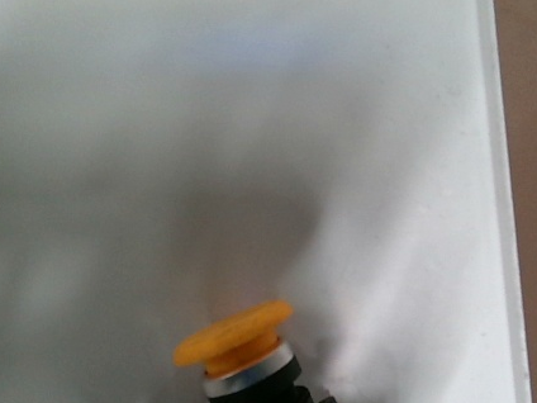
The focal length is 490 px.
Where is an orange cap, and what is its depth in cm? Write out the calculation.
Pixel: (240, 340)
Edge pixels: (181, 366), (278, 325)
Apparent span = √((278 − 181)² + (366 − 325)²) = 105 px
Physical span ≈ 3.2 cm
Distance from the camera = focal length × physical span ÷ apparent span = 490 × 3.2 ÷ 105 = 14.9 cm
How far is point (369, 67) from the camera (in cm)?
17.2
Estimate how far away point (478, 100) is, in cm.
17.6
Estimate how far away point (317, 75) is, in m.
0.170
